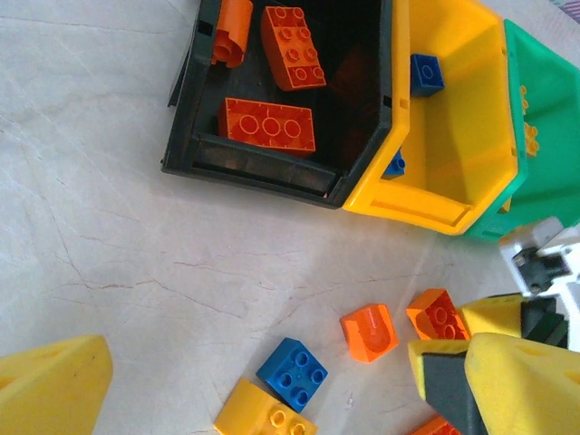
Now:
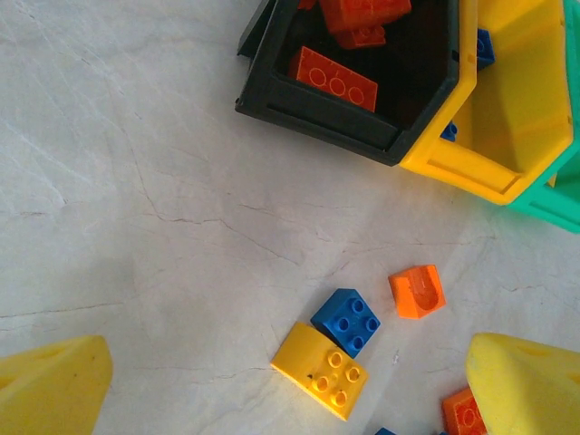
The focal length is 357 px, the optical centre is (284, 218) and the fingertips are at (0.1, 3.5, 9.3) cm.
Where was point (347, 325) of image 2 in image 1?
[290, 381]
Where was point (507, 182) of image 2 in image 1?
[457, 215]
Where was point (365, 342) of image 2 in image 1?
[311, 395]
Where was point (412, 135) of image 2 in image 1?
[351, 180]
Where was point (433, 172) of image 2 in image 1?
[379, 212]
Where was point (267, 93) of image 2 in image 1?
[191, 153]
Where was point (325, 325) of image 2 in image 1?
[268, 382]
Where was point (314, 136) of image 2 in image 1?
[248, 188]
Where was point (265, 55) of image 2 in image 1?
[181, 118]
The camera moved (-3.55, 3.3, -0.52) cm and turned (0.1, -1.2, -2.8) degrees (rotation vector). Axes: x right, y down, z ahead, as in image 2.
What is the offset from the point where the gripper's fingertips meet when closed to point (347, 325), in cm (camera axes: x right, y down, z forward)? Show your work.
Match in image 1: (290, 381)
Lens distortion: small
With the camera's turn undone = (290, 381) rotated by (-0.1, 1.2, 2.8) degrees = (289, 382)
Shift in x = 289 - 347 = -58 px
Pixels from centre = 289 - 284 = 5 px
Depth = (focal length * move right - pixels from centre * move ahead) / shift = (357 * (-3.55) - 5 * (-0.52)) / (-58) = (-1267.35 - (-2.6)) / (-58) = -1264.75 / (-58) = 21.8 cm
Right of the camera = (x - centre x) * depth / focal length = (347 - 284) * 21.8 / 357 = 3.8 cm
Down from the camera = (y - centre y) * depth / focal length = (325 - 218) * 21.8 / 357 = 6.5 cm
Offset = (right, down, depth) - fingertips = (3.8, 6.5, 21.8) - (0.1, 3.5, 9.3) = (3.7, 3.0, 12.5) cm
Between the fingers? no
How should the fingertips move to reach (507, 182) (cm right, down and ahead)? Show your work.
Match in image 1: (457, 215)
Lens distortion: small
With the camera's turn undone = (457, 215) rotated by (-0.1, 1.2, 2.8) degrees = (466, 224)
Shift in y = 224 - 182 = 42 px
Pixels from centre = 224 - 218 = 6 px
Depth = (focal length * move down - pixels from centre * move ahead) / shift = (357 * 3.3 - 6 * (-0.52)) / 42 = (1178.1 - (-3.12)) / 42 = 1181.22 / 42 = 28.1 cm
Right of the camera ≈ 17.7 cm
Down from the camera ≈ -2.9 cm
Offset = (right, down, depth) - fingertips = (17.7, -2.9, 28.1) - (0.1, 3.5, 9.3) = (17.6, -6.4, 18.8) cm
Between the fingers? no
